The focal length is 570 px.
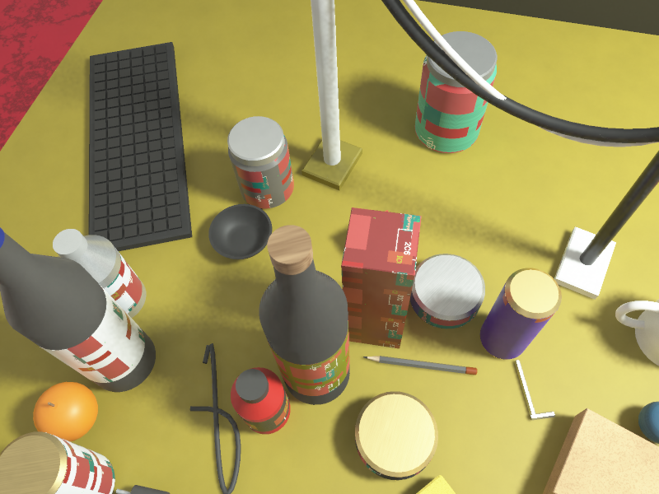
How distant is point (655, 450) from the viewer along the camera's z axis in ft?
1.832

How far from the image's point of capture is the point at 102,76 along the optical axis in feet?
2.830

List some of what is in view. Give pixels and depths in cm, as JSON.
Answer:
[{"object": "pencil", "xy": [424, 365], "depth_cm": 64.0}, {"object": "bottle", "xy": [305, 320], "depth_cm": 44.6}, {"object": "can", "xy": [447, 291], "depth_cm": 65.2}, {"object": "keyboard", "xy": [137, 149], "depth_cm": 79.3}]

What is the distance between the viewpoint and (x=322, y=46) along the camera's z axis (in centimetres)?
59.0

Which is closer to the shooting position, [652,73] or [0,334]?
[0,334]

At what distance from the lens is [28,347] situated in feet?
2.224

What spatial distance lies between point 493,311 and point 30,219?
60.6 centimetres

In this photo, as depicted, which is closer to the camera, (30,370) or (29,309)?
(29,309)

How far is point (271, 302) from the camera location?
17.89 inches

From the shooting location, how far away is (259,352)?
0.663 metres

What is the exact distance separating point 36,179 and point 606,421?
77.2 cm

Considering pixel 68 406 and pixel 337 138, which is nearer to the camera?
pixel 68 406

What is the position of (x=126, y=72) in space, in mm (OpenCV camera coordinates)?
(-308, -265, 865)

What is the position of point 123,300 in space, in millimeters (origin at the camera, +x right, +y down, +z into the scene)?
(-237, 62, 654)

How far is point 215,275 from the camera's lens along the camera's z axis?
71.3cm

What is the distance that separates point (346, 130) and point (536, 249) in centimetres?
30.8

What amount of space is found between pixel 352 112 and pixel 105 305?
0.460 metres

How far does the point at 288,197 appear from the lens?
75.5cm
